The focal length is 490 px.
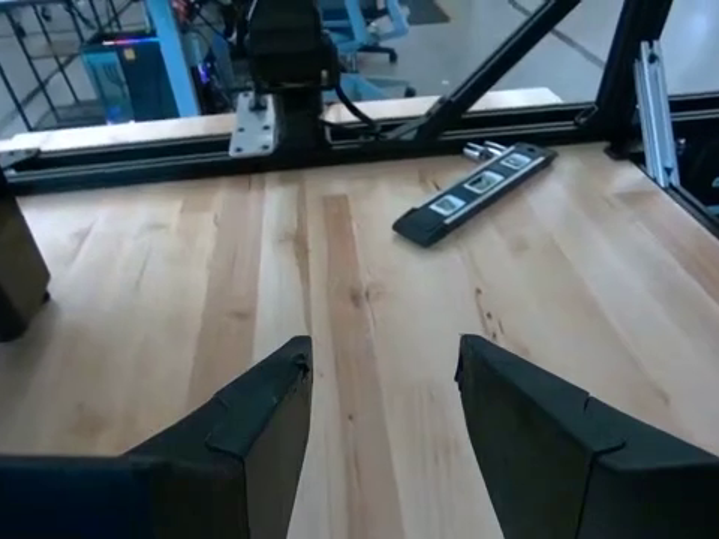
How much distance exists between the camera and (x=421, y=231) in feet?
1.433

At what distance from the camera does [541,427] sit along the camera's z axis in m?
0.071

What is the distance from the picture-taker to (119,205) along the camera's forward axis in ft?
1.693

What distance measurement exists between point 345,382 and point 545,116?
1.462ft

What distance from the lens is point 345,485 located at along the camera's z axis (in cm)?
27.5

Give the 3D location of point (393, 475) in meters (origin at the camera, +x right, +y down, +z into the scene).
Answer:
(0.019, 0.119, 0.279)

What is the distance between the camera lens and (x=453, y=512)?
0.261 metres

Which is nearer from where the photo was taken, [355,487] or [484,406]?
[484,406]

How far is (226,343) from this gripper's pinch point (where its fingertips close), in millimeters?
274

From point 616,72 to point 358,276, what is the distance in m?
0.374

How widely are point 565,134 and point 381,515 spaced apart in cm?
47.9

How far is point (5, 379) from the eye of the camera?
34.1 centimetres

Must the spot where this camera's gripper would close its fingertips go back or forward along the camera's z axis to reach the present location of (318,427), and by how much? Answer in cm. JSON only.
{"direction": "forward", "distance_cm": 19.4}

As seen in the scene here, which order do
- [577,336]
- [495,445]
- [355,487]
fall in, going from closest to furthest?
[495,445] < [355,487] < [577,336]

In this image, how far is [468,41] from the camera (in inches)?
126.70

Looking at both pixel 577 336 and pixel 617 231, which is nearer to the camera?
pixel 577 336

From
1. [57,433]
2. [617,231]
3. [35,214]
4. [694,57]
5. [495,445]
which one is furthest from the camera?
[694,57]

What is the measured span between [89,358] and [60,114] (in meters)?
2.909

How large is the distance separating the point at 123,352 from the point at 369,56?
3.102 metres

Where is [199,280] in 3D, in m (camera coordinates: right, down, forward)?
(-0.138, 0.010, 0.416)

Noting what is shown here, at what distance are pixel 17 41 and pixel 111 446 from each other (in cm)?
346.5

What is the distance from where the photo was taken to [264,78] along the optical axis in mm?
483

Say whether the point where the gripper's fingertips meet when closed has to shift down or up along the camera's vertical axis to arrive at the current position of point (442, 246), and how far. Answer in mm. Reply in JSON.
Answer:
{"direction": "up", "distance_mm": 41}

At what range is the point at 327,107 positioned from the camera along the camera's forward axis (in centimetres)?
67.8

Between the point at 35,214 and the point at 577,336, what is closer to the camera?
the point at 577,336

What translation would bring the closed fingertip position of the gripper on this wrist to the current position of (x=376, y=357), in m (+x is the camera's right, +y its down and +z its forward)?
(0.005, 0.042, 0.237)

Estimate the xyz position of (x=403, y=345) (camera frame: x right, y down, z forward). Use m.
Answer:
(0.032, 0.055, 0.353)
